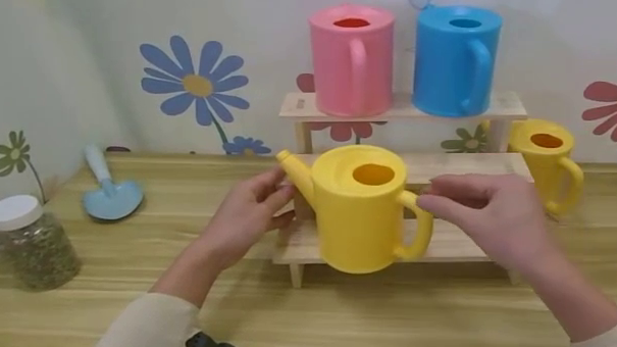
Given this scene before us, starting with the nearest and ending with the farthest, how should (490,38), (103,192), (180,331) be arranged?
(180,331), (490,38), (103,192)

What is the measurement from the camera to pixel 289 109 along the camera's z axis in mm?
606

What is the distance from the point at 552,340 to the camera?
466 mm

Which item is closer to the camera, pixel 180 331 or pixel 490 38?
pixel 180 331

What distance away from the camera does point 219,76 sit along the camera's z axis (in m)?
0.730

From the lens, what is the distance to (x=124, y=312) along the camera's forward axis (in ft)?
1.508

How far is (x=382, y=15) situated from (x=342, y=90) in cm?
10.0

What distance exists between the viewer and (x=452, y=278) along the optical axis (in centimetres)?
57.2

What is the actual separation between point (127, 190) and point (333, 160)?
1.277 feet

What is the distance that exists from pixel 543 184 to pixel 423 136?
8.71 inches

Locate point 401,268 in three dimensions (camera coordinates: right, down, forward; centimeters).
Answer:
(11.2, 12.6, 59.8)

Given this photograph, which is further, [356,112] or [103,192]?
[103,192]

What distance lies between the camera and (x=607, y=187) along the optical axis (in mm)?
677

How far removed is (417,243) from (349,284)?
0.413 feet

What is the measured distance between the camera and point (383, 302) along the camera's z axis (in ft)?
1.787

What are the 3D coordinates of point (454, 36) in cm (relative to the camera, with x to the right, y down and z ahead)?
(15.7, -16.3, 51.6)

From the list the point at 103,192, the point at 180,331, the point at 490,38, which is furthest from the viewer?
the point at 103,192

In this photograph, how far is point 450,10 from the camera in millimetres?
514

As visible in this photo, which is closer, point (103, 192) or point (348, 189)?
point (348, 189)

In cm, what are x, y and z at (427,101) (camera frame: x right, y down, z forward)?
(13.8, -9.3, 56.7)

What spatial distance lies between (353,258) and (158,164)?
0.449 meters

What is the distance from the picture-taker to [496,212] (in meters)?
0.394

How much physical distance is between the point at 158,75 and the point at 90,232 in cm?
25.3
